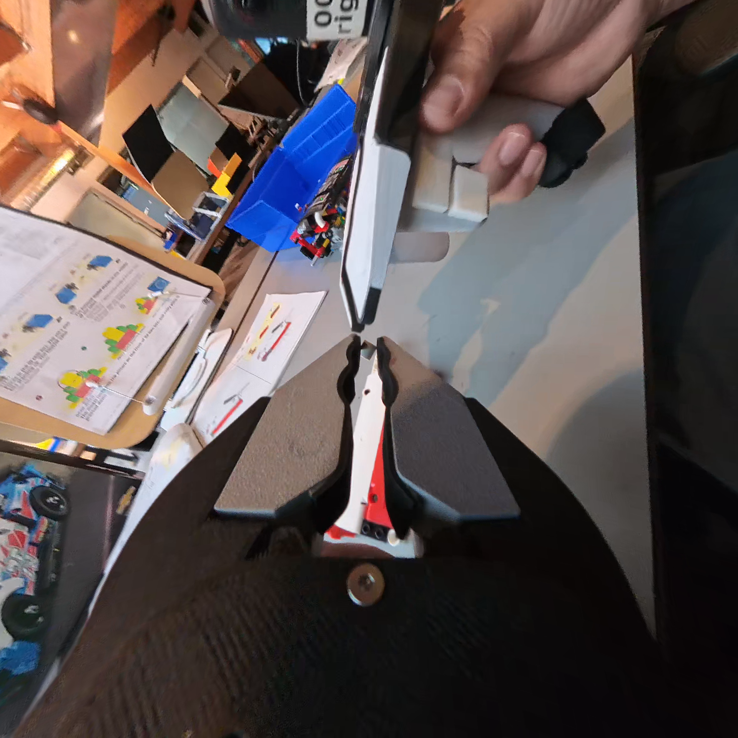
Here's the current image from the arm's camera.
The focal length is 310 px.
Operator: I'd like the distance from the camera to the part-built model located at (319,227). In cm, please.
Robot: 39 cm
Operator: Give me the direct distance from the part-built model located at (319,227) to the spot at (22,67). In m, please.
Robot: 7.47 m
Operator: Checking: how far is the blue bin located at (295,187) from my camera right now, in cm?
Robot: 71 cm
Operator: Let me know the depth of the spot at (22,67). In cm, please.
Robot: 437 cm
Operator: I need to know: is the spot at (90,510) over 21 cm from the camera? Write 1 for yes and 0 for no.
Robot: 1
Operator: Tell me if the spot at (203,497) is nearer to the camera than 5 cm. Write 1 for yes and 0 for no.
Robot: 0
